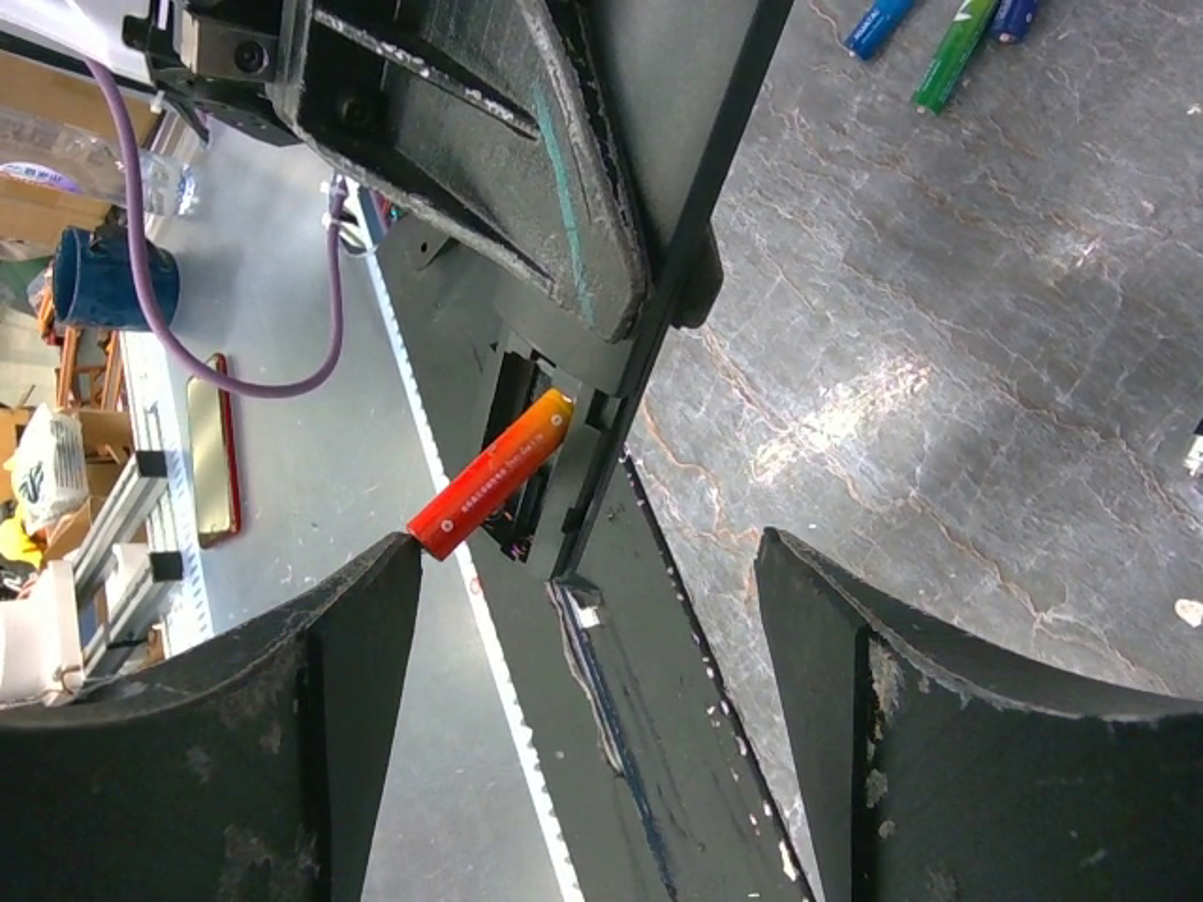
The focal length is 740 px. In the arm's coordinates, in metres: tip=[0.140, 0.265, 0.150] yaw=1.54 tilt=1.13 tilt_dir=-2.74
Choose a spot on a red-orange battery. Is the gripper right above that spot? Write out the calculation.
Red-orange battery: pixel (536, 433)
Where the gripper would land: (859, 527)
Offset right in the image ~ -0.007 m
Offset up in the image ~ 0.022 m
Image right, in the arm's axes = (cos(yaw), sin(yaw)) = (cos(1.54), sin(1.54)) = (0.031, 1.000)
Image up, in the arm's axes = (-sin(yaw), cos(yaw)) = (-1.000, 0.031)
Move = offset right * image right + offset up * image up = -0.007 * (0.031, 1.000) + 0.022 * (-1.000, 0.031) = (-0.022, -0.006) m
Goal = tip + move = (0.140, 0.265) + (-0.022, -0.006) = (0.118, 0.259) m
Length of the move = sqrt((-0.022)**2 + (-0.006)**2) = 0.023 m
Lined up (within 0.02 m)? 0.023 >= 0.02, so no
